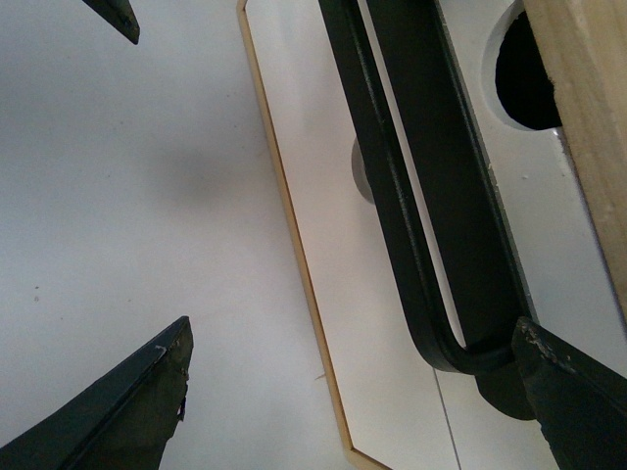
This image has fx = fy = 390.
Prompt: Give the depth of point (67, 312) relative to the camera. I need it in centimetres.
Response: Around 21.3cm.

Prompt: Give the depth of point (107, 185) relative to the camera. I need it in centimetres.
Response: Around 23.5cm.

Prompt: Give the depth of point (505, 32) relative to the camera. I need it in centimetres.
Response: Around 12.0cm.

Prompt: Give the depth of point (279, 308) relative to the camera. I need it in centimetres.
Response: Around 26.5cm.

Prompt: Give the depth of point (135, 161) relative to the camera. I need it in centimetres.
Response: Around 24.5cm.

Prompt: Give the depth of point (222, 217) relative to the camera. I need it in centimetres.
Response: Around 26.1cm.

